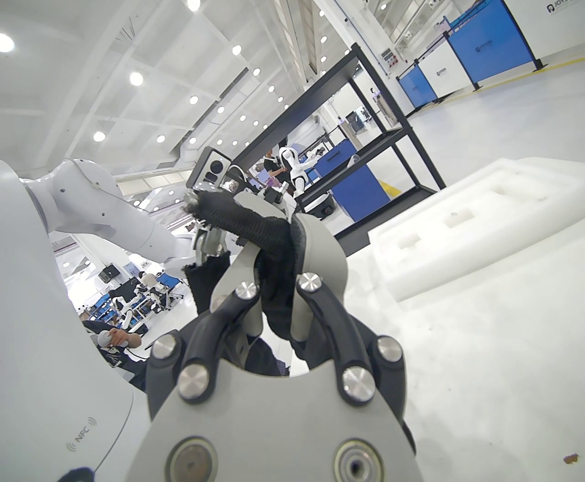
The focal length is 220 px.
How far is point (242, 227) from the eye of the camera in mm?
106

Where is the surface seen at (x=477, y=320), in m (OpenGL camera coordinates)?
(0.240, -0.107, -0.247)

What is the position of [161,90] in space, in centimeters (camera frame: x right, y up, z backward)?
(-238.6, 285.5, -422.2)

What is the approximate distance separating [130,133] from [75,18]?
9.443 feet

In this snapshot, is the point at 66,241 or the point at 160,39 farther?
the point at 66,241

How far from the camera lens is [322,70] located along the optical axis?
5.672 meters

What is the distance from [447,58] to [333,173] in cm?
428.9

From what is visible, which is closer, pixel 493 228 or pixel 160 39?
pixel 493 228

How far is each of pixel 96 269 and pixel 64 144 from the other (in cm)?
322.3

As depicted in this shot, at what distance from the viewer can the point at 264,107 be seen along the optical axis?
607.1 cm

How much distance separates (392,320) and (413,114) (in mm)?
6270

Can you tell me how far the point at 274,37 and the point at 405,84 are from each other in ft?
10.400

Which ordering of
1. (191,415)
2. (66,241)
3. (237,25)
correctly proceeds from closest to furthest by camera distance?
1. (191,415)
2. (237,25)
3. (66,241)

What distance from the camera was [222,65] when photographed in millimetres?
4686

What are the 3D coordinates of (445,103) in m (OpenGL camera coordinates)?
(3.251, 2.576, -4.016)

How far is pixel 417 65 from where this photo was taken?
3.987 meters

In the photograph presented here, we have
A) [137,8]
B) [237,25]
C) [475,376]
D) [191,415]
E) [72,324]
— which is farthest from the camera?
[237,25]

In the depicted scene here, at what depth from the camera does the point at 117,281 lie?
5110 millimetres

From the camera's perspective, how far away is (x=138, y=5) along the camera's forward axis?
2484mm

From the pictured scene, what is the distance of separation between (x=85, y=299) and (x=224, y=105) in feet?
20.110

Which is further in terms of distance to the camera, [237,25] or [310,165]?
[237,25]

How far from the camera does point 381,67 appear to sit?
404.9 cm

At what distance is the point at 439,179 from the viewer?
78.3 centimetres
